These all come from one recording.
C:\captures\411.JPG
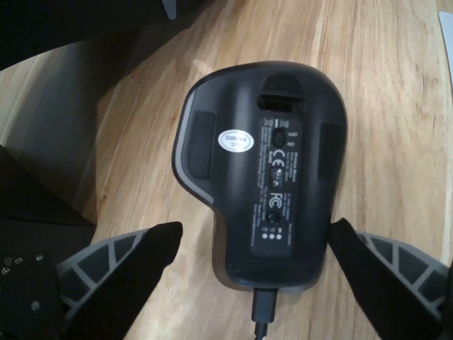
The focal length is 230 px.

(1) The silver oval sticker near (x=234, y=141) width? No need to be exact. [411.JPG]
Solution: 0.01 metres
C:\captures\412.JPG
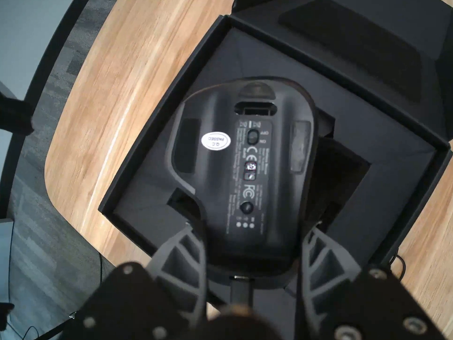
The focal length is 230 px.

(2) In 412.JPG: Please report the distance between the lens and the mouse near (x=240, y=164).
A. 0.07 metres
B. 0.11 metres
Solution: B
